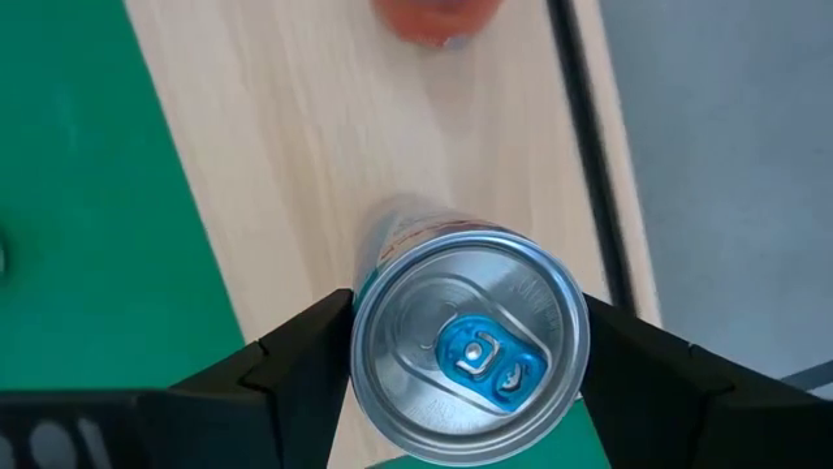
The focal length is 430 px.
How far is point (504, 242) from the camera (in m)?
0.087
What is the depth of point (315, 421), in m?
0.078
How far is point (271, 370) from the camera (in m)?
0.065
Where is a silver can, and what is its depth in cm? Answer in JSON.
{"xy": [470, 351], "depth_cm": 8.7}
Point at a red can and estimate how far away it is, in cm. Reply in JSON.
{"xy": [435, 24], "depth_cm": 16.8}
